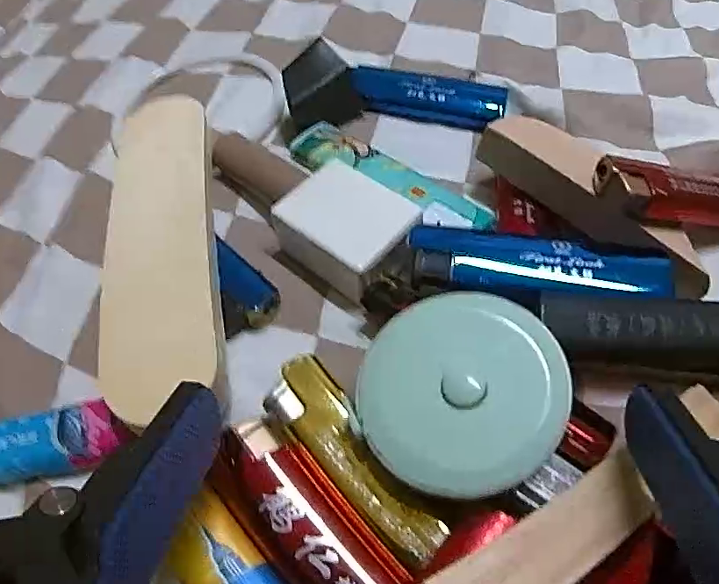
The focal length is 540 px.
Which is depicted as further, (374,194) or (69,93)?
(69,93)

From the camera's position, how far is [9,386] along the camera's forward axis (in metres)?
0.152

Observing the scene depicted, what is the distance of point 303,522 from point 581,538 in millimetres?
62

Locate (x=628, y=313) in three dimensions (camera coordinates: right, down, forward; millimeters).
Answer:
(71, 7, 132)

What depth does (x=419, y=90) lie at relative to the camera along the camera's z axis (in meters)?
0.212

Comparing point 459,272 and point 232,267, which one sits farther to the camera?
point 232,267

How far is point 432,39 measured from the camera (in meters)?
0.246

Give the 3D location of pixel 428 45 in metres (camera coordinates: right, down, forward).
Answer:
(0.032, -0.120, 0.244)

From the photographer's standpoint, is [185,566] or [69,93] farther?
[69,93]

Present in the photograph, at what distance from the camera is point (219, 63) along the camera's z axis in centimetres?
24.3

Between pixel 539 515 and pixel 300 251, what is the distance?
4.21 inches

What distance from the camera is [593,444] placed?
4.87 inches

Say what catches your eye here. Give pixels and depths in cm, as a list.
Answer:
- mint-green round case (463, 396): 11.6 cm
- wooden block (537, 556): 9.3 cm

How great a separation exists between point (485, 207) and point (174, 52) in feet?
0.612

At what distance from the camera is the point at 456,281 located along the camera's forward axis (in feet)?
0.489

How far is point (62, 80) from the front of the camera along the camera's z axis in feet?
0.827

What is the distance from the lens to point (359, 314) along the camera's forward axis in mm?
164

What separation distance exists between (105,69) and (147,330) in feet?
0.624
